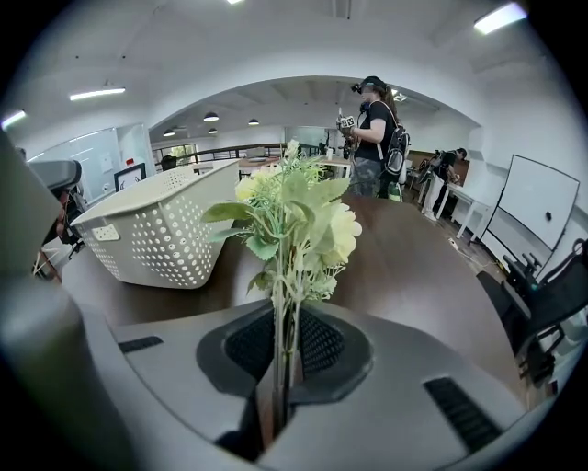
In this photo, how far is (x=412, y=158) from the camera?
307.9 centimetres

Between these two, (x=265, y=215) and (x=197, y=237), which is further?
(x=197, y=237)

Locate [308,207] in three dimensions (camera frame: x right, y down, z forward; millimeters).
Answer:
(12, -19, 104)

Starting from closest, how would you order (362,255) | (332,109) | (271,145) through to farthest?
(362,255), (271,145), (332,109)

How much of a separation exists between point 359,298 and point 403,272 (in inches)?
4.35

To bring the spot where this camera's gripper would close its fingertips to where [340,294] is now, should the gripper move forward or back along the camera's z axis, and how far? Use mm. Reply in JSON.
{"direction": "forward", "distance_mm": 71}

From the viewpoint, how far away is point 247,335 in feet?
0.207

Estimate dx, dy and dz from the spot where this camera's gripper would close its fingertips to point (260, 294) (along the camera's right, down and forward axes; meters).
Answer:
(-0.036, 0.031, 0.071)

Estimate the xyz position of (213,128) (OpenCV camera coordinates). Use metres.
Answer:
(-2.622, -3.505, 3.640)

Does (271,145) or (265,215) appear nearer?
(265,215)

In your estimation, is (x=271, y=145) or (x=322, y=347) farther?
(x=271, y=145)

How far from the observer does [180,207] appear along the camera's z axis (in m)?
0.126

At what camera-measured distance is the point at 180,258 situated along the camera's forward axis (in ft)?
0.453

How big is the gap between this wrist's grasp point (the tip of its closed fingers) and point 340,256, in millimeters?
57

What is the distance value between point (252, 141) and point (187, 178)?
4869 mm

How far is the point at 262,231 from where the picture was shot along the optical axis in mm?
112

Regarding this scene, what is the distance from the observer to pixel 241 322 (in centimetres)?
6.4

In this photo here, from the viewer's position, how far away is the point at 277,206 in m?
0.111

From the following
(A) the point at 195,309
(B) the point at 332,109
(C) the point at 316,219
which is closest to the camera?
(C) the point at 316,219

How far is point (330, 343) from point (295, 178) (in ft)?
0.386

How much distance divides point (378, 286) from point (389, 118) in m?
1.192

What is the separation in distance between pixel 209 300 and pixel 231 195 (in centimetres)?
23.3

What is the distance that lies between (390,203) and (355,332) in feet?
1.871

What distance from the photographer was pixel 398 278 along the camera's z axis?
0.635 feet

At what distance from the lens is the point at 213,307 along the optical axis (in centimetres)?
15.7

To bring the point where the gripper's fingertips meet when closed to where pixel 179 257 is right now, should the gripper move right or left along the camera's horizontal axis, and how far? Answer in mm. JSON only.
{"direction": "left", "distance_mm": 125}

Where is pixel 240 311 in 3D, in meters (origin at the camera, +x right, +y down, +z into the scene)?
(-0.031, 0.048, 0.075)
